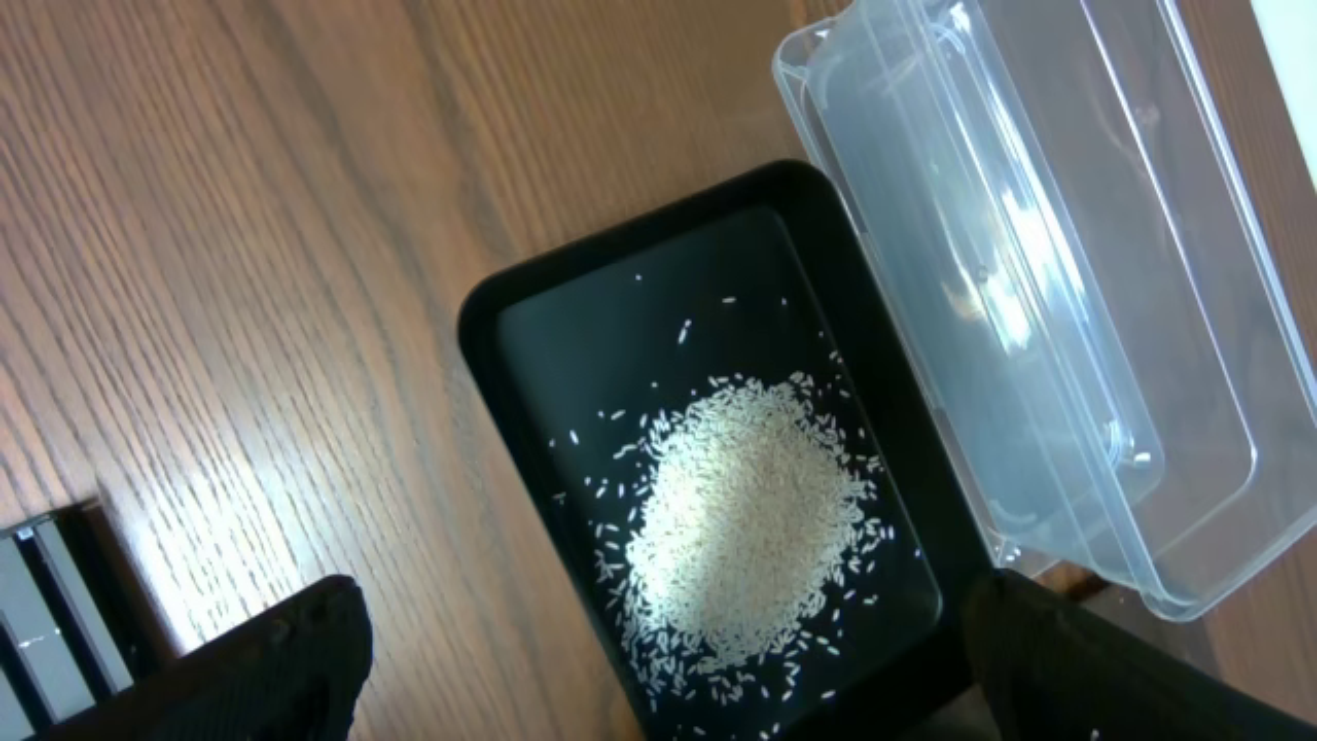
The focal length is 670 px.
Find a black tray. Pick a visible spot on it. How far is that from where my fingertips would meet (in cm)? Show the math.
Where the fingertips would meet: at (657, 608), depth ≈ 9.5 cm
Black tray: at (573, 320), depth ≈ 31.2 cm
Forward = object depth − fingertip depth = 31.2 − 9.5 = 21.7 cm
Right of the fingertips ≈ -4.2 cm
Down from the fingertips ≈ -5.8 cm
Total distance = √(forward² + right² + down²) = √(21.7² + (-4.2)² + (-5.8)²) = 22.9 cm
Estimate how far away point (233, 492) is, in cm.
27.3
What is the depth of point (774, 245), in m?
0.341
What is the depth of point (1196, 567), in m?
0.300
